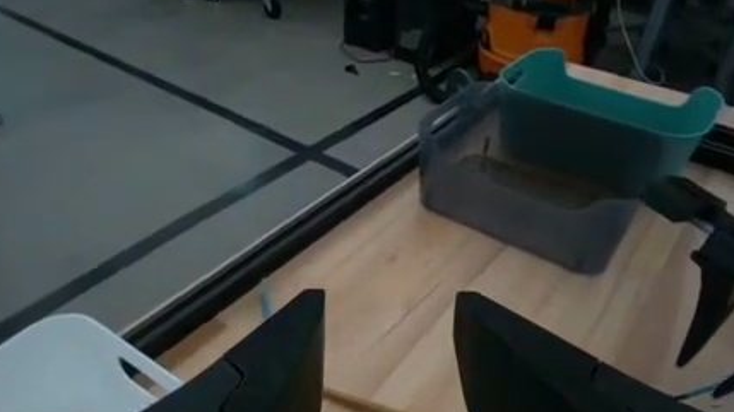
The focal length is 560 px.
Query: If I'm looking through this camera, how far away is the orange shop vacuum at (539, 7)? I need it in metres. Answer in JSON.
Result: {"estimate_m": 2.42}
Query: Can you tell how far the spot at (584, 60) is from the camera? I need it in metres. Answer in JSON.
Result: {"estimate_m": 2.61}
Query: How far does the camera sit from the spot at (45, 288)? I need it in metres. Answer in JSON.
Result: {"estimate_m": 1.53}
Query: how far away is the spot at (31, 151) from the camera in this shot
I need it in metres. Answer in JSON.
Result: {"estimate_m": 2.10}
Query: nearer the camera? the spot at (94, 65) or the spot at (106, 28)
Answer in JSON.
Result: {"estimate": "spot at (94, 65)"}
Query: i need the depth for the spot at (531, 11)
I need it in metres. Answer in JSON.
Result: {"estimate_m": 2.42}
